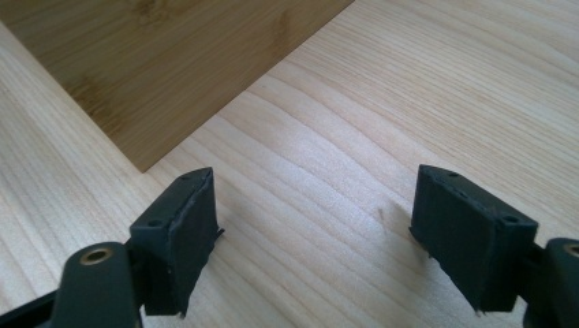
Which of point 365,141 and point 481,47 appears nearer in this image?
point 365,141

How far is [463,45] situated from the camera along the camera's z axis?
0.492ft

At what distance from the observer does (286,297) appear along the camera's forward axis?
0.092 m

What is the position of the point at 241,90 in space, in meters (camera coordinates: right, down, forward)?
(-0.021, -0.033, 0.133)

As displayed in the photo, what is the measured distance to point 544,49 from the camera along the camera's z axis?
0.486ft

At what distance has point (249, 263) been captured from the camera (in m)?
0.097

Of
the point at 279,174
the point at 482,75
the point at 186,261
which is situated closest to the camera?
the point at 186,261

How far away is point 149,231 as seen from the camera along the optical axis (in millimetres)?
59

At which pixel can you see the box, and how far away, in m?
(171, 62), 0.096 m

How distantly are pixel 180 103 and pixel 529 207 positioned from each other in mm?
132

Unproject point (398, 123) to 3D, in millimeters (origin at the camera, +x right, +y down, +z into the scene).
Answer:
(47, -17, 125)

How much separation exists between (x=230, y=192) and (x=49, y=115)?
91mm

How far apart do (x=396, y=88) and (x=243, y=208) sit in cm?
8.8

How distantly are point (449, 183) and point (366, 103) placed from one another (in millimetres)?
65

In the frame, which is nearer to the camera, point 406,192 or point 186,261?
point 186,261

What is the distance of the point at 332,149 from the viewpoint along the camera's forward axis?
0.391 feet

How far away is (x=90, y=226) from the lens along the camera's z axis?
104 mm

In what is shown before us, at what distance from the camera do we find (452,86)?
0.446ft
